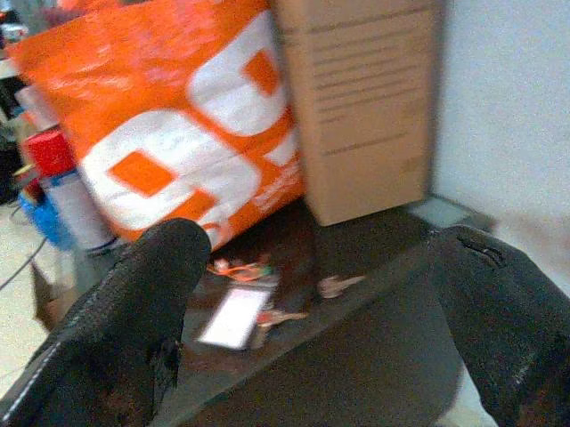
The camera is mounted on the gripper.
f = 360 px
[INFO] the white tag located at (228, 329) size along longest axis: 78 millimetres
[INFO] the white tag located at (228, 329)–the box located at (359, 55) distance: 358 millimetres
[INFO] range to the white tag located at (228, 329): 419 millimetres
